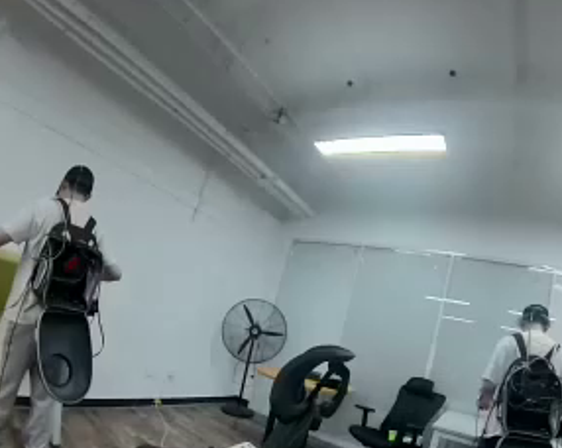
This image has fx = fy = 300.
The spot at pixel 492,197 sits 3.08 metres from the camera.
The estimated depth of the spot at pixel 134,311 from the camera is 3.02 metres.
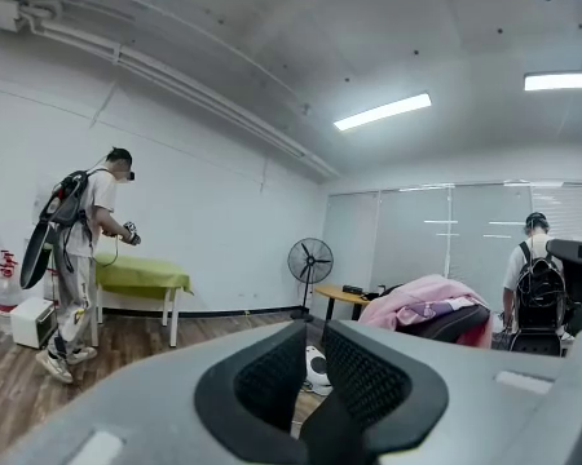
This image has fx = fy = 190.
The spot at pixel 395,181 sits 2.94 metres from the camera.
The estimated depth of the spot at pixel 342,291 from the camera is 2.53 metres.
